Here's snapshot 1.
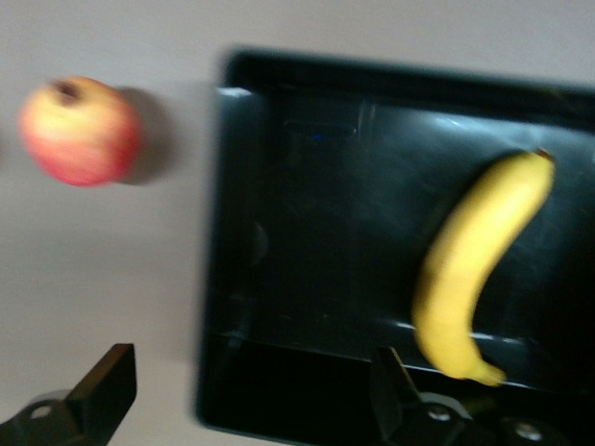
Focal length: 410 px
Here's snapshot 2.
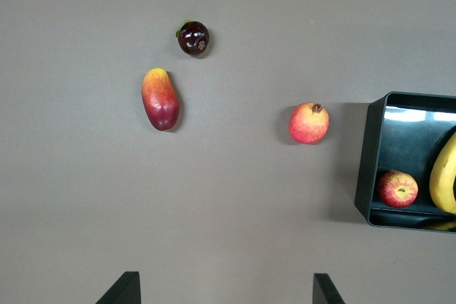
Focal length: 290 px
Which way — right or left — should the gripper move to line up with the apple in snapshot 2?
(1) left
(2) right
(2) right
